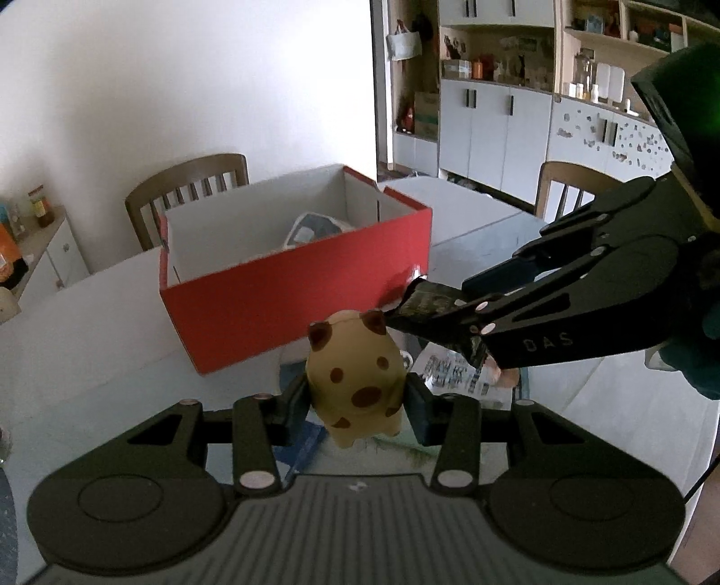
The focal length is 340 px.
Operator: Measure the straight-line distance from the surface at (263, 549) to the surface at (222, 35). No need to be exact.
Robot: 1281 mm
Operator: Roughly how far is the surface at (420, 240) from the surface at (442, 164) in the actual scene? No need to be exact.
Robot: 2583 mm
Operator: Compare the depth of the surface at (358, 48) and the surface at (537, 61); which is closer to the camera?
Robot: the surface at (358, 48)
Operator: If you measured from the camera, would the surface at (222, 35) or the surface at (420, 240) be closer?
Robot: the surface at (420, 240)
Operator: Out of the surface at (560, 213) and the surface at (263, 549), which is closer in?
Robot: the surface at (263, 549)
